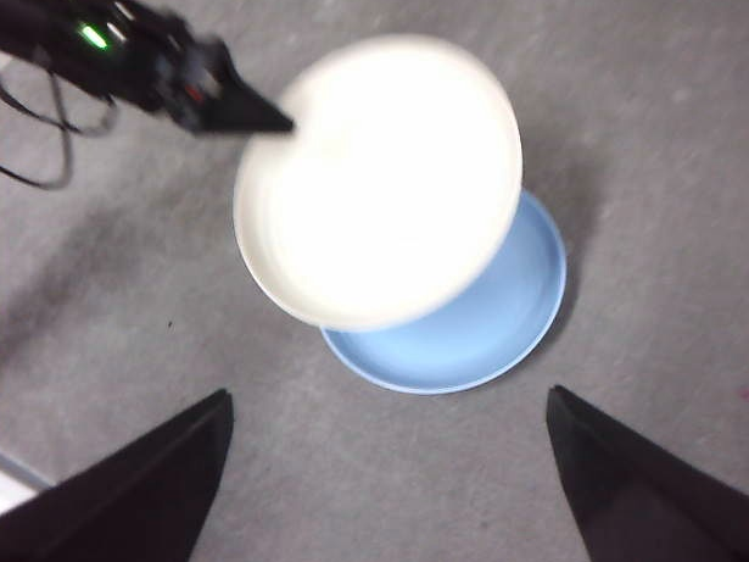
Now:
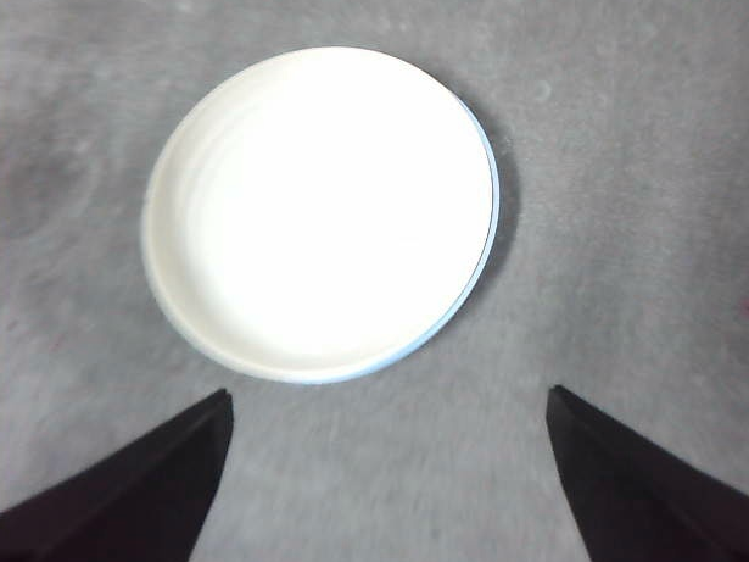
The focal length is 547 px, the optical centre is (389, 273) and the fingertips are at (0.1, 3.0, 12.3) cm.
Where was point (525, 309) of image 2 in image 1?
[572, 370]
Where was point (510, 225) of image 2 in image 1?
[569, 307]
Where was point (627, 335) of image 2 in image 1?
[649, 401]
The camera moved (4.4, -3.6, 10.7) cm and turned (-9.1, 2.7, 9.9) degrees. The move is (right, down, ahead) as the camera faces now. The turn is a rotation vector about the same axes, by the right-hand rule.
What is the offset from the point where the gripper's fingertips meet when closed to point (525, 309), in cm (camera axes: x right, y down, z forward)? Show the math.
Match in image 1: (572, 370)
Lens distortion: small
With the camera's turn undone = (572, 370) rotated by (9.1, -2.7, -9.9) degrees = (548, 252)
Parallax in y = 252 - 309 = -57 px
Pixels from centre = 252 - 273 = -21 px
Depth = (focal length * move down - pixels from centre * move ahead) / parallax = (547 * (-3.6) - (-21) * 10.7) / (-57) = (-1969.2 - (-224.7)) / (-57) = -1744.5 / (-57) = 30.6 cm
Right of the camera = (x - centre x) * depth / focal length = (525 - 389) * 30.6 / 547 = 7.6 cm
Down from the camera = (y - centre y) * depth / focal length = (309 - 273) * 30.6 / 547 = 2.0 cm
Offset = (right, down, depth) - fingertips = (7.6, 2.0, 30.6) - (0.1, 3.0, 12.3) = (7.5, -1.0, 18.3) cm
Would closing now pinch that exact spot? no
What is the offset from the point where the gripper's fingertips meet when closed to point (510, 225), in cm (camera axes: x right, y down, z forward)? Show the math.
Match in image 1: (569, 307)
Lens distortion: small
With the camera's turn undone = (569, 307) rotated by (9.1, -2.7, -9.9) degrees = (538, 191)
Parallax in y = 191 - 225 = -34 px
Pixels from centre = 191 - 273 = -82 px
Depth = (focal length * move down - pixels from centre * move ahead) / parallax = (547 * (-3.6) - (-82) * 10.7) / (-34) = (-1969.2 - (-877.4)) / (-34) = -1091.8 / (-34) = 32.1 cm
Right of the camera = (x - centre x) * depth / focal length = (510 - 389) * 32.1 / 547 = 7.1 cm
Down from the camera = (y - centre y) * depth / focal length = (225 - 273) * 32.1 / 547 = -2.8 cm
Offset = (right, down, depth) - fingertips = (7.1, -2.8, 32.1) - (0.1, 3.0, 12.3) = (7.0, -5.8, 19.8) cm
Would closing now pinch that exact spot? no
